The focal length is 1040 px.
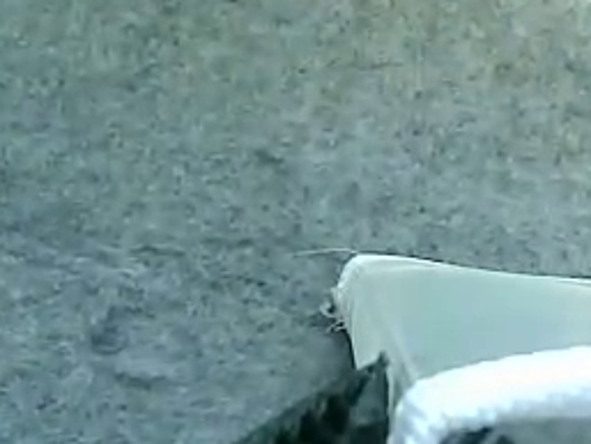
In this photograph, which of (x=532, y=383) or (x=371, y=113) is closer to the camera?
(x=532, y=383)

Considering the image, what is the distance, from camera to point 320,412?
12.6cm

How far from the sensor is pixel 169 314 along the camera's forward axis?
0.311 m

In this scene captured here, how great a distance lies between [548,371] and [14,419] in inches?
8.79

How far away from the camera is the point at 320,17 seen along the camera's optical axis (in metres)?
0.335

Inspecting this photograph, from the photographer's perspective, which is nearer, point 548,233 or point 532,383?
point 532,383

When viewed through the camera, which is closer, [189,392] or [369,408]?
[369,408]

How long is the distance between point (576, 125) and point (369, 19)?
0.074m

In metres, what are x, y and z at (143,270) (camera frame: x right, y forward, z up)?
(-0.045, 0.315, -0.014)

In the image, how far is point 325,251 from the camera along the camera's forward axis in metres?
0.313

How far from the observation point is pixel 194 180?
32.2cm

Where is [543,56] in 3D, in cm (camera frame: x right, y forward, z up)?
(7.9, 32.7, 5.3)

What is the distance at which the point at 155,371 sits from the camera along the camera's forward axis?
30.6 cm

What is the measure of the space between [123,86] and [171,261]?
0.058 meters

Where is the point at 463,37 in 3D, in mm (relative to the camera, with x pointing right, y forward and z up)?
(54, 331, 59)

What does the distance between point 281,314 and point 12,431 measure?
0.268ft

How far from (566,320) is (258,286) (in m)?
0.092

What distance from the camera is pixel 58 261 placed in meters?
0.318

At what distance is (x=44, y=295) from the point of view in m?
0.315

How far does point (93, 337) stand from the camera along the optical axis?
0.311m

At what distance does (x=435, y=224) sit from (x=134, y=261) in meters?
0.091
